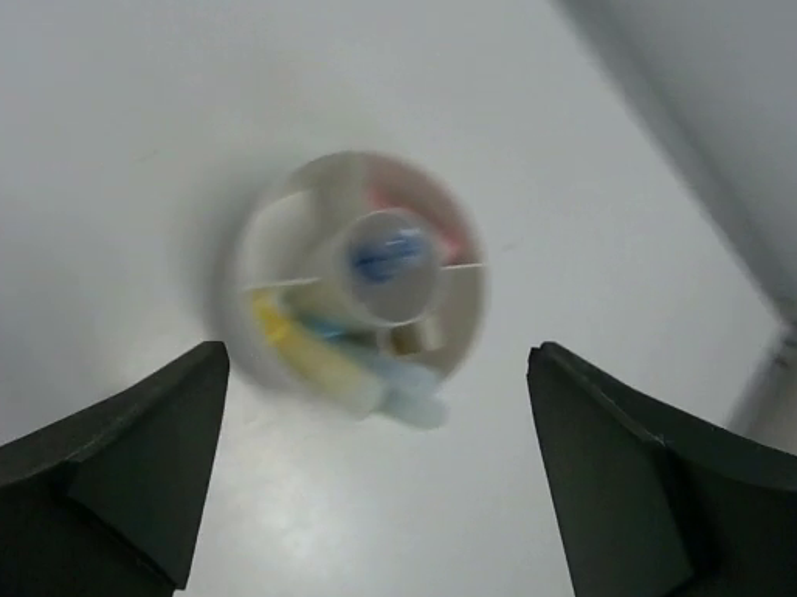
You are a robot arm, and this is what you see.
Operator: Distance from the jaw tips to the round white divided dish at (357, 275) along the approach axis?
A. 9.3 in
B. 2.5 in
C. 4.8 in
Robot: C
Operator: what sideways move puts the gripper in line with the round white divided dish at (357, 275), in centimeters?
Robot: 1.2 cm left
